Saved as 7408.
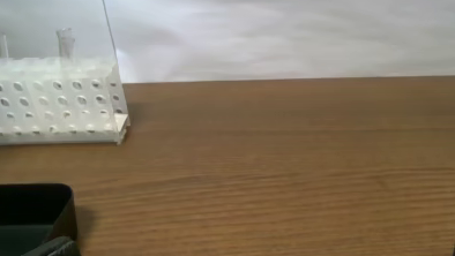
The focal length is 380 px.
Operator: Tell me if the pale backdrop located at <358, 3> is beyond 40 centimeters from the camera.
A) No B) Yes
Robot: B
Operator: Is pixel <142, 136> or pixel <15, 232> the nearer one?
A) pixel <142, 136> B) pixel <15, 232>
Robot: B
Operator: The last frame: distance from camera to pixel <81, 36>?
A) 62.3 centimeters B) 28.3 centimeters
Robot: A
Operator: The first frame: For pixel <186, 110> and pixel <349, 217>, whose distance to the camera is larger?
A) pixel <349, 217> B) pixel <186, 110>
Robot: B
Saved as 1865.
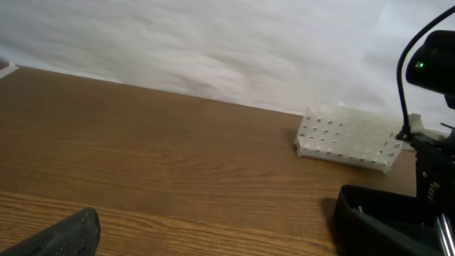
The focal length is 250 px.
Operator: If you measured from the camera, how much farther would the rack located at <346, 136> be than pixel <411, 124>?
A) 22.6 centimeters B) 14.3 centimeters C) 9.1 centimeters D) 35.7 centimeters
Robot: C
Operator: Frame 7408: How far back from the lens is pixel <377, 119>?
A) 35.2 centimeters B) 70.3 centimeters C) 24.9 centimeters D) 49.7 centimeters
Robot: D
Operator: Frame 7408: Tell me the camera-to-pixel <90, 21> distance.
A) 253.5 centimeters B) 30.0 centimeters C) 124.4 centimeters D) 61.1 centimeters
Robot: D
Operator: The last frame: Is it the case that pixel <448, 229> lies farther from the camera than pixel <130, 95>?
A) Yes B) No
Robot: B
